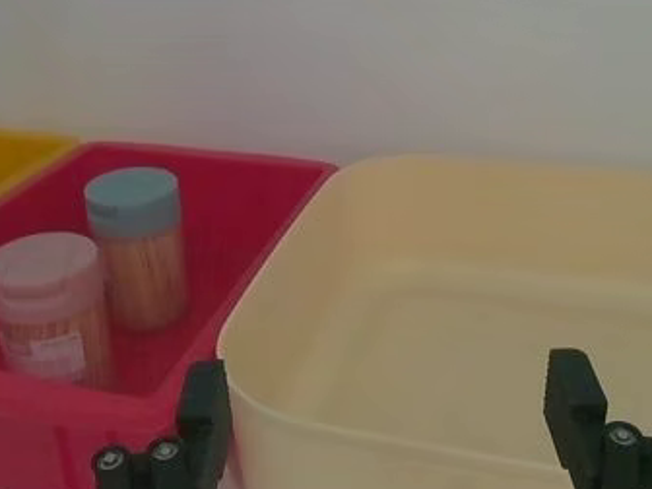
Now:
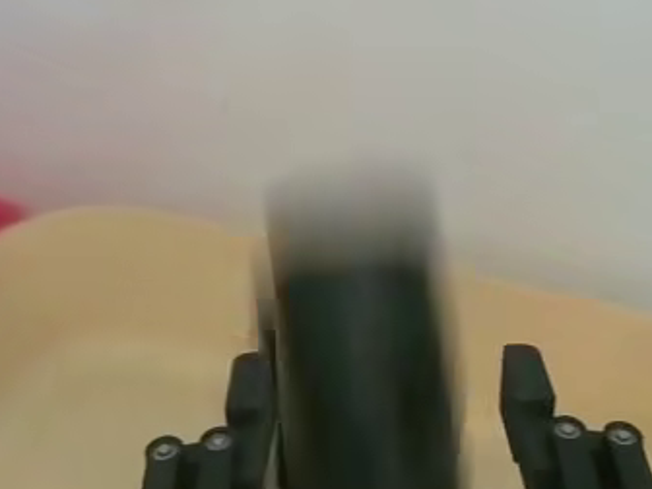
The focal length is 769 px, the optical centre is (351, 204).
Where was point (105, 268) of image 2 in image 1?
[397, 208]
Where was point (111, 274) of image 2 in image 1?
[401, 213]
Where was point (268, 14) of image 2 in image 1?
[501, 4]
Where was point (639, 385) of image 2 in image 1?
out of view
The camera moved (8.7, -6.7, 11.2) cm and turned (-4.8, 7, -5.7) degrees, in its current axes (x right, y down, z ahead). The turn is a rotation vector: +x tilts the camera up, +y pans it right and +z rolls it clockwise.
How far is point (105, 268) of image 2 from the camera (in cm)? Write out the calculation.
Same point in image 1: (397, 208)
Lens distortion: small
Without the rotation = (397, 208) rotated by (4.8, -7, 5.7) degrees = (306, 143)
Disparity in x = 306 - 105 = 201 px
Pixels from centre = 306 - 351 = -45 px
Depth = (focal length * move right - pixels from centre * move ahead) / disparity = (769 * 8.7 - (-45) * 11.2) / 201 = (6690.3 - (-504)) / 201 = 7194.3 / 201 = 35.8 cm
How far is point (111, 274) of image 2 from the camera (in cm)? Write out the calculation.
Same point in image 1: (401, 213)
Lens distortion: small
Without the rotation = (401, 213) rotated by (4.8, -7, 5.7) degrees = (309, 149)
Disparity in x = 309 - 111 = 198 px
Pixels from centre = 309 - 351 = -42 px
Depth = (focal length * move right - pixels from centre * move ahead) / disparity = (769 * 8.7 - (-42) * 11.2) / 198 = (6690.3 - (-470.4)) / 198 = 7160.7 / 198 = 36.2 cm
